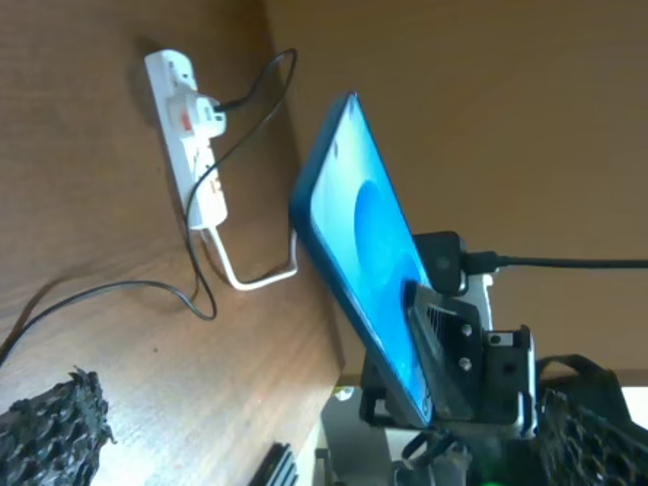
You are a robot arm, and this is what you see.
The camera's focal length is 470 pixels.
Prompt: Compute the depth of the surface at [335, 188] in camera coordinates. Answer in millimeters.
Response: 171 mm

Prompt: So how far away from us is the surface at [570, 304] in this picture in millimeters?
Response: 818 mm

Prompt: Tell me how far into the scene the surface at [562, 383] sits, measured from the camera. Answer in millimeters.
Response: 318 mm

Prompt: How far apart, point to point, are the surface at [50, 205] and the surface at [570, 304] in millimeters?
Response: 796 mm

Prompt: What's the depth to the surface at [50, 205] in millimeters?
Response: 393 mm

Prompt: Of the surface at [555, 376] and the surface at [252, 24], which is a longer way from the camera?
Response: The surface at [252, 24]

